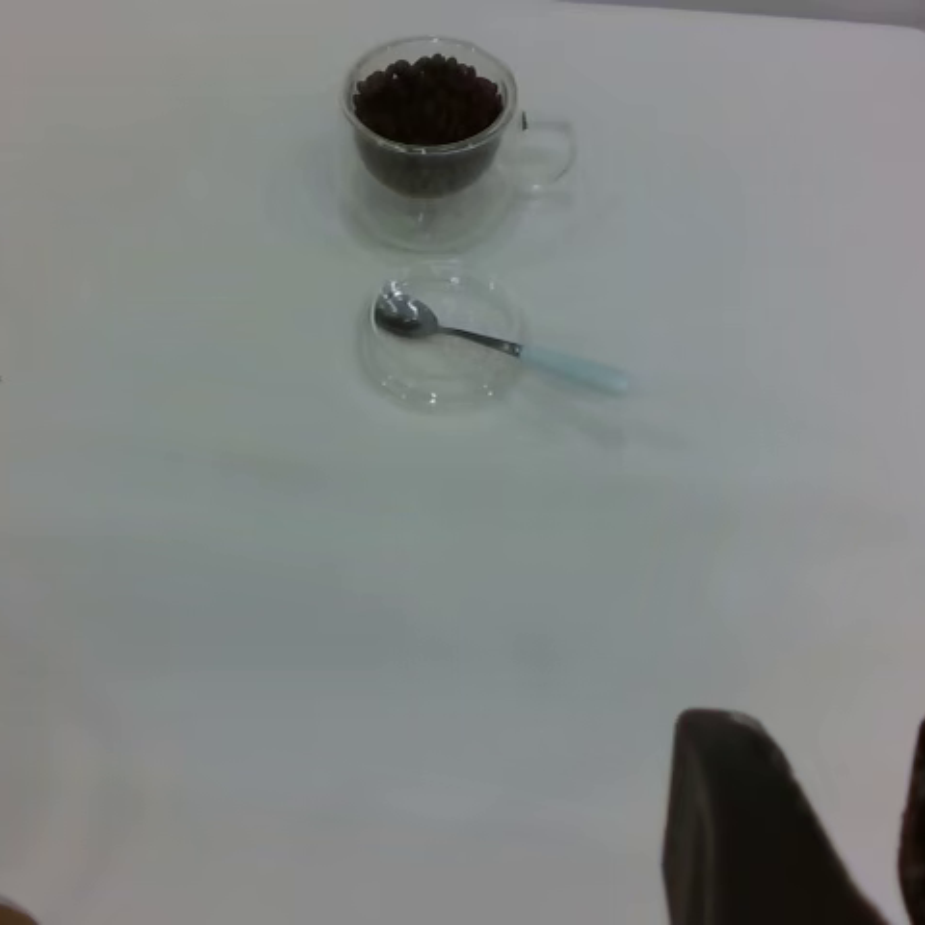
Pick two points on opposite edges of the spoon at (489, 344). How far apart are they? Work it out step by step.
Physical span: about 13.1 cm
Edge pixels: (375, 300), (614, 394)
Apparent span = sqrt((614 - 375)^2 + (394 - 300)^2) = 257 px
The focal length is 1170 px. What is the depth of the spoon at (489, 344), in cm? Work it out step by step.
Depth = focal length * physical span / apparent span = 1170 * 13.1 / 257 = 59.6 cm
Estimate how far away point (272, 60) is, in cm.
70.8
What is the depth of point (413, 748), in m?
0.478
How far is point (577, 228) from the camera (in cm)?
63.3
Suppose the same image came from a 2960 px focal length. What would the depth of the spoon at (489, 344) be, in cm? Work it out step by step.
Depth = focal length * physical span / apparent span = 2960 * 13.1 / 257 = 150.9 cm
